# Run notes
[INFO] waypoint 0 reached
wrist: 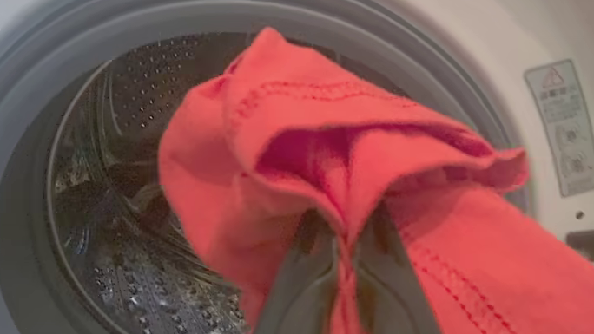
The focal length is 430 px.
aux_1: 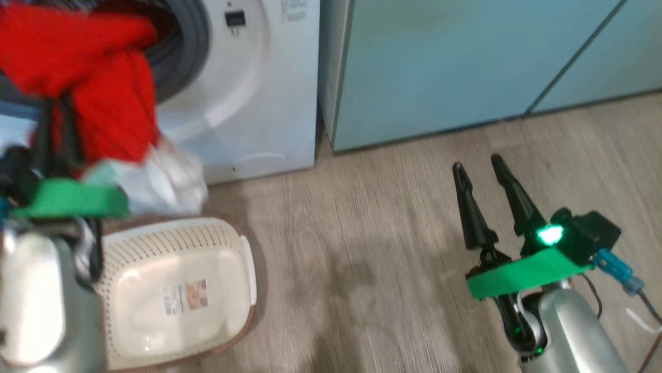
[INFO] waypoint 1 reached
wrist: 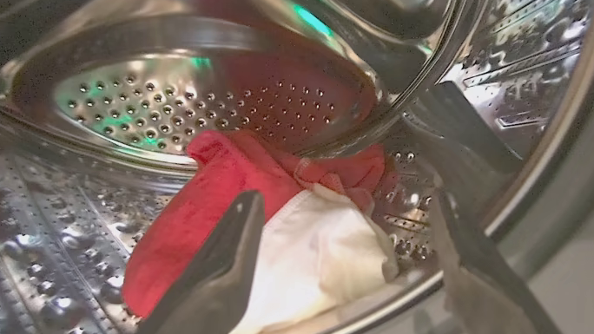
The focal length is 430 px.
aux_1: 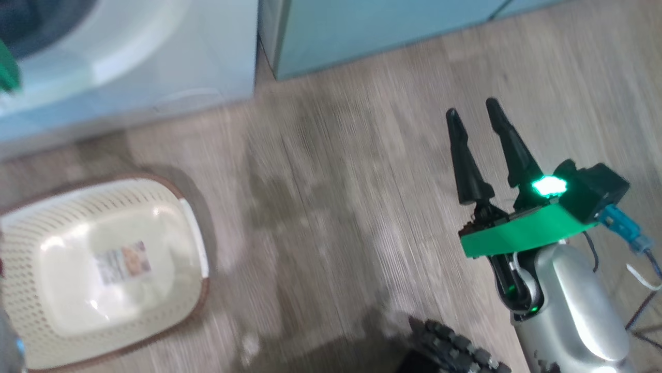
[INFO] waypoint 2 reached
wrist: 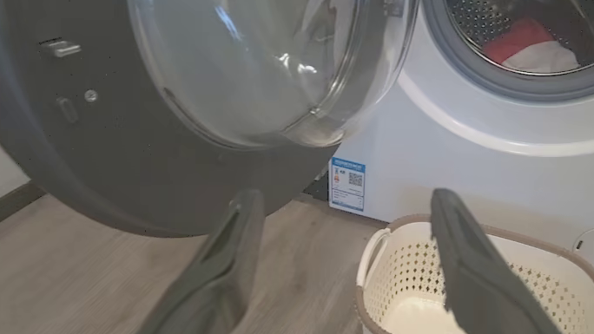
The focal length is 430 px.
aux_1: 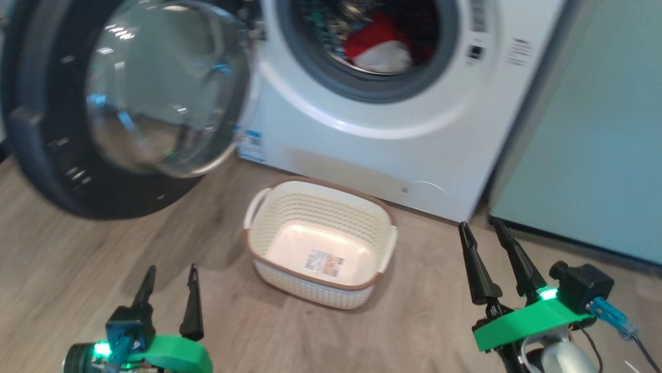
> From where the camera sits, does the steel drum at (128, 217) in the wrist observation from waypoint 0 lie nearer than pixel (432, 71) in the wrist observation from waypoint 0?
Nope.
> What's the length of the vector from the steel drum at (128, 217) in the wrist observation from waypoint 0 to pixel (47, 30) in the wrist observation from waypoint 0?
40.2 cm.
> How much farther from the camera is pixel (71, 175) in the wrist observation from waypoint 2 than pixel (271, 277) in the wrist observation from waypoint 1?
3.8 cm.
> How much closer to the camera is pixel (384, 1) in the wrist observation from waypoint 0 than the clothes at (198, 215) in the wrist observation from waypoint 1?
9.9 cm.
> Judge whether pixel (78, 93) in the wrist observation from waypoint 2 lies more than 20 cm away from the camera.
Yep.
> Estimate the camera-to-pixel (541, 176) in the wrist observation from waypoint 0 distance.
21.8 cm.
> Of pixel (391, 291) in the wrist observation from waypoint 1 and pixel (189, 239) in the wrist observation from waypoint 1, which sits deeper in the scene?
Pixel (189, 239) in the wrist observation from waypoint 1.
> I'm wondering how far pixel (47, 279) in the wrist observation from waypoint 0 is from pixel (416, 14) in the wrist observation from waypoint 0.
28.3 cm.
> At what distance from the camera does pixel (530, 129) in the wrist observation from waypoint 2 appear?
57.7 cm.
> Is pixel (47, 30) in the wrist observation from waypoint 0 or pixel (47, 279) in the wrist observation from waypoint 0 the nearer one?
Pixel (47, 30) in the wrist observation from waypoint 0.
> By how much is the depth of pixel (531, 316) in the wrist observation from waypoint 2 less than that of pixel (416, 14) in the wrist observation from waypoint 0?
12.9 cm.
